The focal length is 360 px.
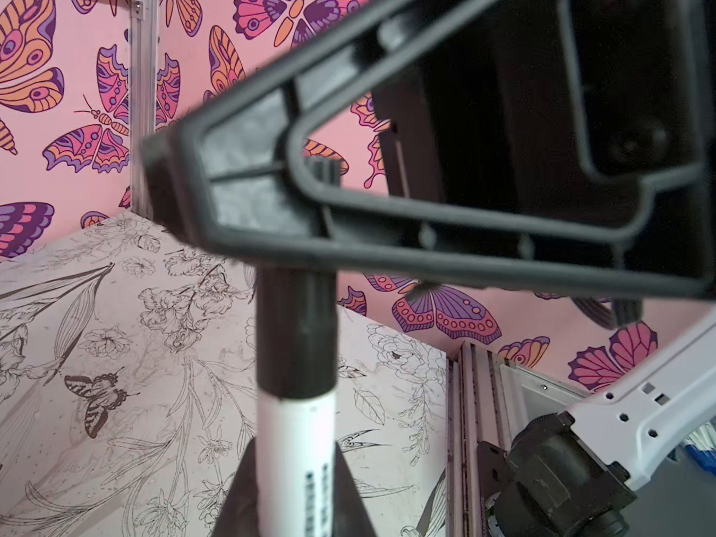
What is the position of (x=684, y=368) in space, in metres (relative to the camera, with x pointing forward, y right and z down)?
(0.347, 0.257, 0.074)

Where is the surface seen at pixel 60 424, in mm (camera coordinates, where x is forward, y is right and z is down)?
(336, -315, 156)

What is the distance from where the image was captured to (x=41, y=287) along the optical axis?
1.510 ft

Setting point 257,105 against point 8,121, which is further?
point 8,121

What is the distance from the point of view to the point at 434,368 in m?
0.62

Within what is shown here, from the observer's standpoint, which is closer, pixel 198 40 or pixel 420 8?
pixel 420 8

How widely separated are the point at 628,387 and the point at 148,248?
688mm

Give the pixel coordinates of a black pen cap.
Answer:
(297, 329)

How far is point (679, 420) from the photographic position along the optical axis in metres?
0.34

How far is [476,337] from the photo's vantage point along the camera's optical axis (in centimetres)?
70.4

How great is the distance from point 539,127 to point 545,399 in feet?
2.23

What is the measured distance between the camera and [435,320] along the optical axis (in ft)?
2.31

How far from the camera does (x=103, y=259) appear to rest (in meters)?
0.56

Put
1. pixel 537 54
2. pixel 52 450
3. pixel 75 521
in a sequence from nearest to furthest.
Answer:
pixel 537 54 → pixel 75 521 → pixel 52 450

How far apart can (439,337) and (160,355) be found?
490 mm

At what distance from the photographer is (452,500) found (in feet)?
1.48

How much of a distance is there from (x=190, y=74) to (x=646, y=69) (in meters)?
0.72

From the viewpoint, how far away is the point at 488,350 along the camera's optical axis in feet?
2.33
